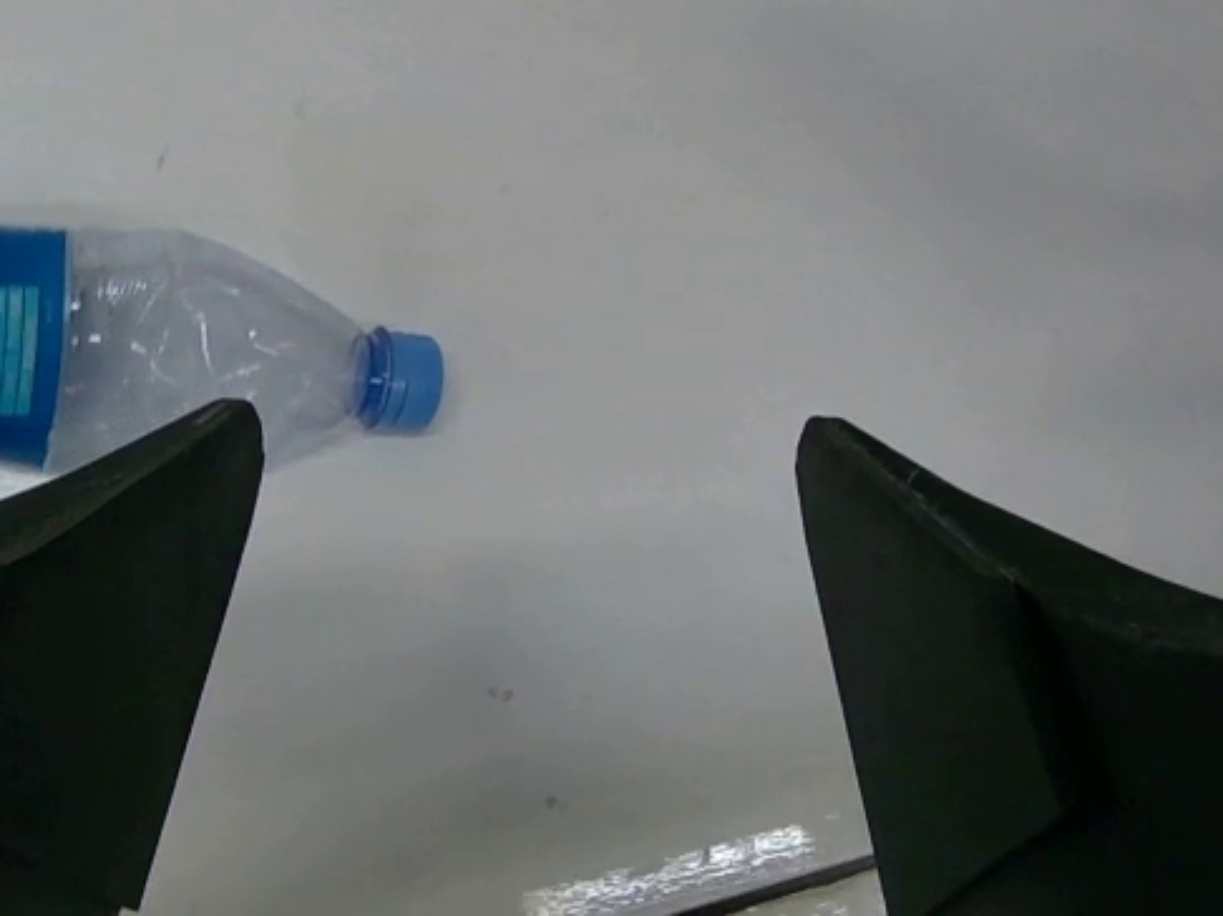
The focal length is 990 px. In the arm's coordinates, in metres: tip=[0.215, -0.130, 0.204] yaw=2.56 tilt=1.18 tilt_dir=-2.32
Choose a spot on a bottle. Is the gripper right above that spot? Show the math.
Bottle: pixel (41, 348)
Where the gripper would land: (319, 512)
Offset right in the picture ≈ -0.082 m
Offset up in the picture ≈ 0.034 m
Picture right, in the arm's axes = (cos(yaw), sin(yaw)) = (cos(2.56), sin(2.56)) = (-0.836, 0.549)
Picture up, in the arm's axes = (-sin(yaw), cos(yaw)) = (-0.549, -0.836)
Move = offset right × picture right + offset up × picture up = -0.082 × (-0.836, 0.549) + 0.034 × (-0.549, -0.836) = (0.050, -0.073) m
Goal = tip + move = (0.215, -0.130) + (0.050, -0.073) = (0.265, -0.203) m
Length of the move = √(0.050² + (-0.073)²) = 0.088 m
Lined up (within 0.02 m)? 0.088 ≥ 0.02, so no
